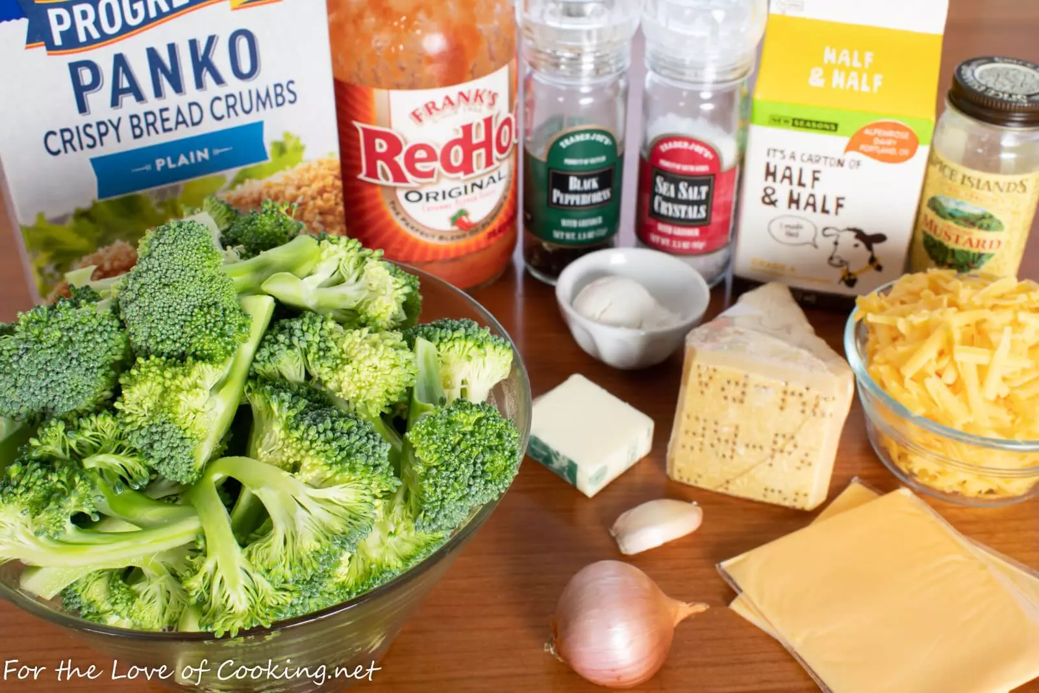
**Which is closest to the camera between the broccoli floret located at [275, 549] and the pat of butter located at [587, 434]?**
broccoli floret

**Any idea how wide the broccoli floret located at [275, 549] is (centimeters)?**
6.7

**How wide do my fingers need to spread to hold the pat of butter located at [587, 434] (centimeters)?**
4.2

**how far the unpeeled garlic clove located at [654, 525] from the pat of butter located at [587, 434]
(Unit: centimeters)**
5.2

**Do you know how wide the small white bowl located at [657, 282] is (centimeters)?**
7.0

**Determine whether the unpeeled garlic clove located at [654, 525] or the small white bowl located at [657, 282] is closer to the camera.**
unpeeled garlic clove

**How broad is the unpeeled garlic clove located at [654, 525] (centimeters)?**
1.8

